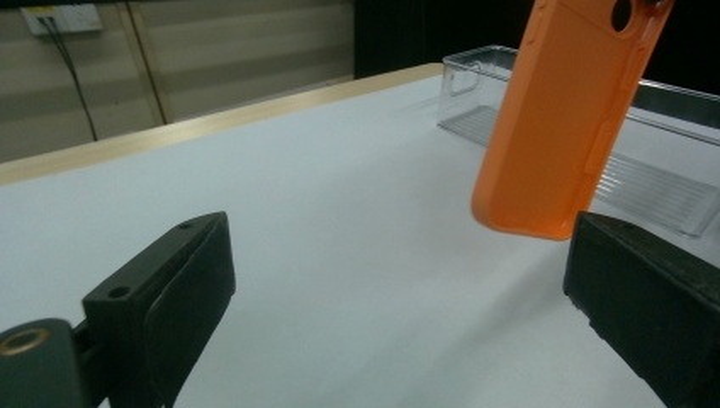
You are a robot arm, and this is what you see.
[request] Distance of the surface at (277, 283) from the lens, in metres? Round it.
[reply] 0.23 metres
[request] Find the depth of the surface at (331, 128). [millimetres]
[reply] 403 millimetres
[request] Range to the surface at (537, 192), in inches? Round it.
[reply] 7 inches
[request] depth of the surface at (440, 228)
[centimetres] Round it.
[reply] 27 centimetres
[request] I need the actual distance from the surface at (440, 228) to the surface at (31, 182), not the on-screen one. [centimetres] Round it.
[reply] 34 centimetres
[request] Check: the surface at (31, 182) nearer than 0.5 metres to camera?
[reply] Yes
